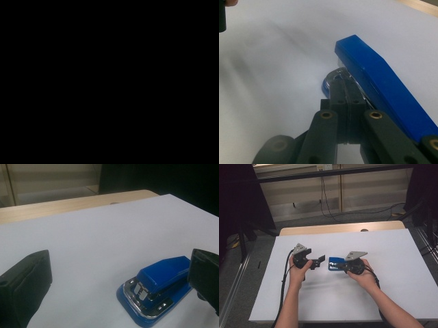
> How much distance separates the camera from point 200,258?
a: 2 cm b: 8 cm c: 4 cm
b
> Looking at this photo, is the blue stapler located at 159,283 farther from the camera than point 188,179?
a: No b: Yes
a
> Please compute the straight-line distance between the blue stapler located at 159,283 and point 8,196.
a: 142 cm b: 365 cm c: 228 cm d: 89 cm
a
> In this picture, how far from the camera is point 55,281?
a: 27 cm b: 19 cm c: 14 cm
b
